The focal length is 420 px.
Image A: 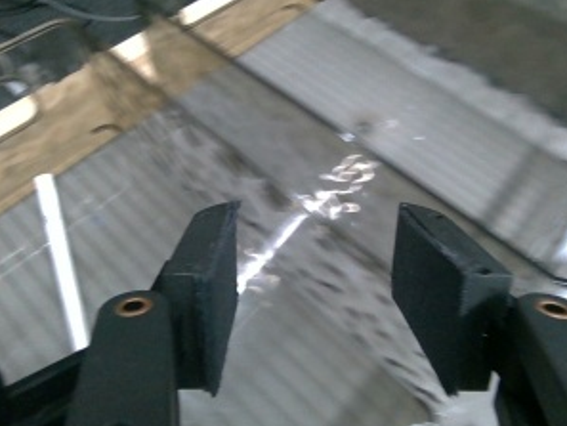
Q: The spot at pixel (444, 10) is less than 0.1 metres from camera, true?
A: no
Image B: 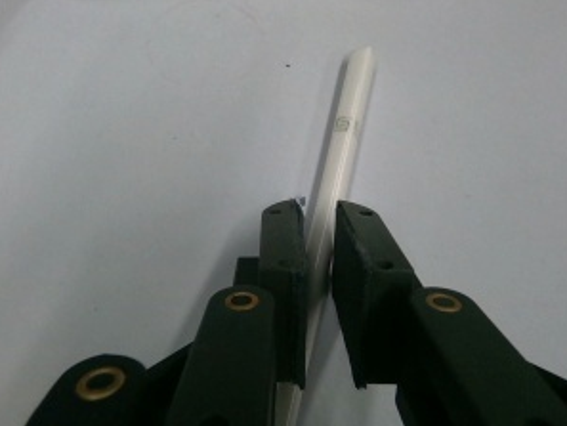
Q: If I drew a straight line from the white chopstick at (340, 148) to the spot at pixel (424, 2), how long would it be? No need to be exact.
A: approx. 0.08 metres
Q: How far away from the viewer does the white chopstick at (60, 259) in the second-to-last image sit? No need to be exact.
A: approx. 0.22 metres
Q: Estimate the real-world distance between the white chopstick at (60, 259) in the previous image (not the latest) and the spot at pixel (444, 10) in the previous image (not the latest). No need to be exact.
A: approx. 0.28 metres
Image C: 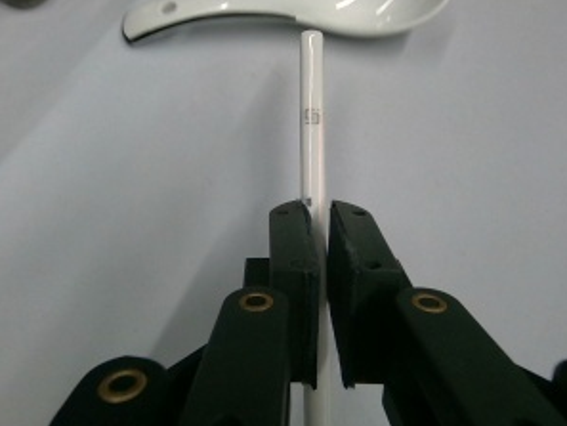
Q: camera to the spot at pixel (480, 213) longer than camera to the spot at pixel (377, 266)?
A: yes
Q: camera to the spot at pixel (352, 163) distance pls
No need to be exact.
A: approx. 0.15 metres
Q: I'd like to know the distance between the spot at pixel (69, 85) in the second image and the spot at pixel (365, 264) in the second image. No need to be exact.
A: approx. 0.11 metres
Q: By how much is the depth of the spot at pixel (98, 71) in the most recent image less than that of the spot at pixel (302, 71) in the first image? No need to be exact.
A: 0.15 metres
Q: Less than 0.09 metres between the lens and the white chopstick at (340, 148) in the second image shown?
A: no
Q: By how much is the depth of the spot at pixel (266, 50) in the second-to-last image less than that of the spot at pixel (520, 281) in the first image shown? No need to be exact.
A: 0.02 metres
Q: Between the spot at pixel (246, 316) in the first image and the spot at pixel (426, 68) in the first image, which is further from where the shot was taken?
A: the spot at pixel (426, 68) in the first image
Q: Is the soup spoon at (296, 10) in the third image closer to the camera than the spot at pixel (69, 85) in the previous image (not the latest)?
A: no
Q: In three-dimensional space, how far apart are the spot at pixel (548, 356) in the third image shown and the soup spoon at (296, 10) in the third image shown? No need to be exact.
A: approx. 0.15 metres
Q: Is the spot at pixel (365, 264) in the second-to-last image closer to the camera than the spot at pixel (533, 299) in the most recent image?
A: yes
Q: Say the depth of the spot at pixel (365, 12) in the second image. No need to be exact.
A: approx. 0.15 metres
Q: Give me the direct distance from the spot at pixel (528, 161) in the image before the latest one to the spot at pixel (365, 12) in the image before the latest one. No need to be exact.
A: approx. 0.08 metres
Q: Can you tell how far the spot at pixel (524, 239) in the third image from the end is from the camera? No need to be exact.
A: approx. 0.24 metres
